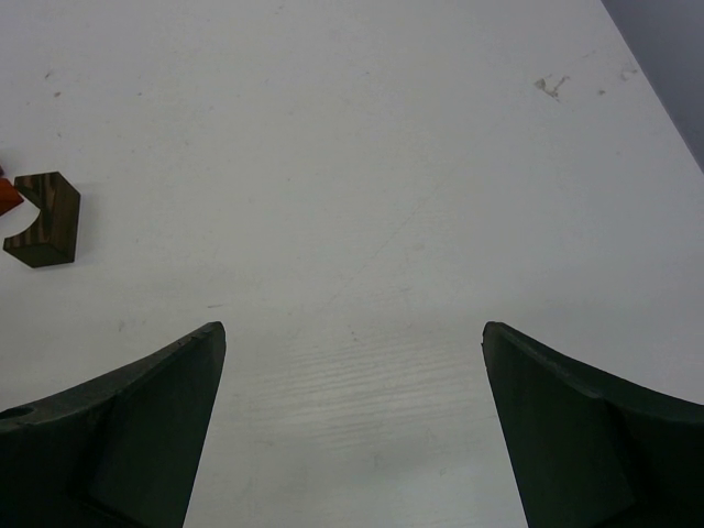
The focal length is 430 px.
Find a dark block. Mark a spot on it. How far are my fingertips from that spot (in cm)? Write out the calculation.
Where the fingertips would meet: at (356, 322), depth ≈ 14.9 cm
Dark block: at (44, 220), depth ≈ 28.4 cm
Ahead = object depth - fingertip depth = 28.4 - 14.9 = 13.5 cm
Right of the fingertips ≈ -20.9 cm
Down from the fingertips ≈ -5.1 cm
Total distance = sqrt(ahead^2 + right^2 + down^2) = sqrt(13.5^2 + (-20.9)^2 + (-5.1)^2) = 25.4 cm
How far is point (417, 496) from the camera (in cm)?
24.8
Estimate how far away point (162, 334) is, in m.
0.283
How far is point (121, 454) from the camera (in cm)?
8.3
